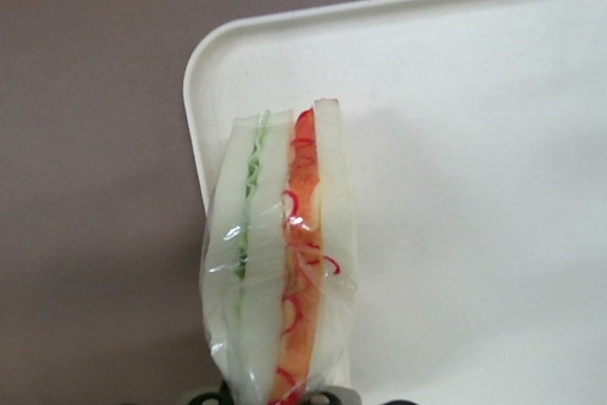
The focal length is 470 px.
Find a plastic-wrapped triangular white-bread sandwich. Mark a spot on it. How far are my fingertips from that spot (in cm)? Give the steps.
Where the fingertips would meet: at (299, 362), depth ~ 16.3 cm
Plastic-wrapped triangular white-bread sandwich: at (278, 278), depth ~ 14.8 cm
Ahead = object depth - fingertip depth = 14.8 - 16.3 = -1.5 cm
Right of the fingertips ~ -0.5 cm
Down from the fingertips ~ -3.2 cm
Straight-line distance = sqrt(ahead**2 + right**2 + down**2) = sqrt((-1.5)**2 + (-0.5)**2 + (-3.2)**2) = 3.6 cm
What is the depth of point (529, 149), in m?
0.244
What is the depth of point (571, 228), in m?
0.250
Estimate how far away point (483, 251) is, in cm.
25.2
